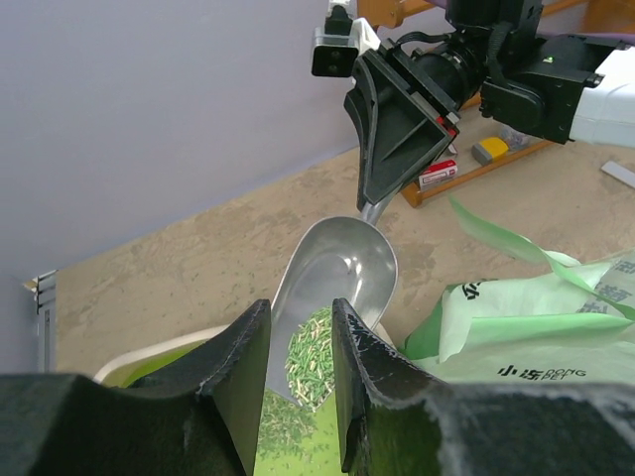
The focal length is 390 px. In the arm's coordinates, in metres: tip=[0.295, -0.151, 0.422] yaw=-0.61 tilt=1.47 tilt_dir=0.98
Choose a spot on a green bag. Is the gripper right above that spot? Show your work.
Green bag: pixel (559, 326)
Where the gripper would land: (363, 454)
Offset right in the picture ≈ 0.142 m
Offset up in the picture ≈ 0.031 m
Picture right, in the arm's axes = (cos(yaw), sin(yaw)) = (cos(-0.61), sin(-0.61)) = (0.820, -0.573)
Picture up, in the arm's axes = (-sin(yaw), cos(yaw)) = (0.573, 0.820)
Move = offset right × picture right + offset up × picture up = 0.142 × (0.820, -0.573) + 0.031 × (0.573, 0.820) = (0.134, -0.056) m
Target = tip + move = (0.295, -0.151) + (0.134, -0.056) = (0.429, -0.207) m
Distance to move = √(0.134² + (-0.056)²) = 0.145 m
Lined up (within 0.02 m)? 0.145 ≥ 0.02, so no
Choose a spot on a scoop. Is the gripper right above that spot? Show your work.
Scoop: pixel (342, 258)
Where the gripper would land: (363, 454)
Offset right in the picture ≈ 0.007 m (as if seen from straight overhead; perspective puts the point's pixel left of the landing spot)
Offset up in the picture ≈ 0.102 m
Picture right, in the arm's axes = (cos(yaw), sin(yaw)) = (cos(-0.61), sin(-0.61)) = (0.820, -0.573)
Picture up, in the arm's axes = (-sin(yaw), cos(yaw)) = (0.573, 0.820)
Move = offset right × picture right + offset up × picture up = 0.007 × (0.820, -0.573) + 0.102 × (0.573, 0.820) = (0.064, 0.080) m
Target = tip + move = (0.295, -0.151) + (0.064, 0.080) = (0.359, -0.071) m
Distance to move = √(0.064² + 0.080²) = 0.102 m
Lined up (within 0.02 m)? 0.102 ≥ 0.02, so no
